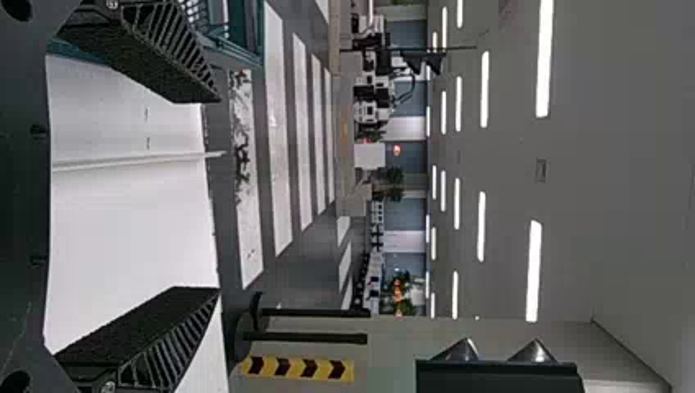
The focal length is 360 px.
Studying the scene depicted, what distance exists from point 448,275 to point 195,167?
9728 millimetres

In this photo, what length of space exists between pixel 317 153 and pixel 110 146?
464.7 centimetres

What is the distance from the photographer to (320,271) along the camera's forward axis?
5226mm

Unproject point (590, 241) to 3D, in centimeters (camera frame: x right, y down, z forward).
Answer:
(200.2, 38.6, 290.3)

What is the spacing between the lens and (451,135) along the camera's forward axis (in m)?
9.051

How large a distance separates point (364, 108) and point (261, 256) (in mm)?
6637

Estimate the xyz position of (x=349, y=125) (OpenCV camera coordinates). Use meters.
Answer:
(0.047, -1.468, 7.495)

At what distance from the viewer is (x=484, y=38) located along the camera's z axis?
600.1cm

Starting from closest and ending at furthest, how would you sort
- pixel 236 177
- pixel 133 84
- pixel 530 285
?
pixel 133 84 → pixel 236 177 → pixel 530 285

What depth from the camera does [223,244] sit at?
2.244 m

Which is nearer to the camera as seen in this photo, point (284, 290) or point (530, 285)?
point (284, 290)

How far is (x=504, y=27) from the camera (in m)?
5.058

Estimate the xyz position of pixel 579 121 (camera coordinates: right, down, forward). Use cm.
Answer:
(202.0, -63.7, 307.4)

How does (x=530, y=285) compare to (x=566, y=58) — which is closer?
(x=566, y=58)

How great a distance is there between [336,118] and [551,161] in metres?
4.092

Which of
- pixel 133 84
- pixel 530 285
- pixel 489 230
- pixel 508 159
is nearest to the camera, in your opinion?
pixel 133 84

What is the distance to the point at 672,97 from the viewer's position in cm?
207.7

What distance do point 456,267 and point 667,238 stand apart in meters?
6.549

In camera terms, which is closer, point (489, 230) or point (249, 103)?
point (249, 103)

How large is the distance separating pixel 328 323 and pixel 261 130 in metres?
1.742

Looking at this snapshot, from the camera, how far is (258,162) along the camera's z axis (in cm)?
283.3

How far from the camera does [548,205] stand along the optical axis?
145.24 inches

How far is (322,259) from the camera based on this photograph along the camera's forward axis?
17.454ft
